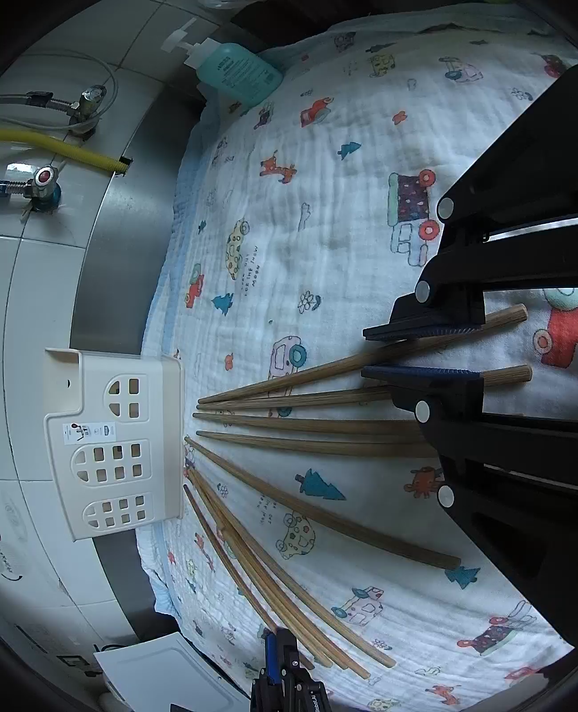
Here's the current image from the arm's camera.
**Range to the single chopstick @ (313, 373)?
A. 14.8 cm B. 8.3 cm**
A.

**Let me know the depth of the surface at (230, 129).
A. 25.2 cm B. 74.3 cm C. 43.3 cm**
A.

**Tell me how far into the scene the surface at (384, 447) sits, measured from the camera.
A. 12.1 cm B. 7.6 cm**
A.

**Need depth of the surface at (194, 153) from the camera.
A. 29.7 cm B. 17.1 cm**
A.

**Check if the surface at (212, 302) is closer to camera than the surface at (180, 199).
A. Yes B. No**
A.

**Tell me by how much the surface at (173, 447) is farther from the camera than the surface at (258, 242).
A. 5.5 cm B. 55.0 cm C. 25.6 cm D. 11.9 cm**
A.

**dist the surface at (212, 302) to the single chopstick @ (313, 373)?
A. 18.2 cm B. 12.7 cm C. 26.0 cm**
B.

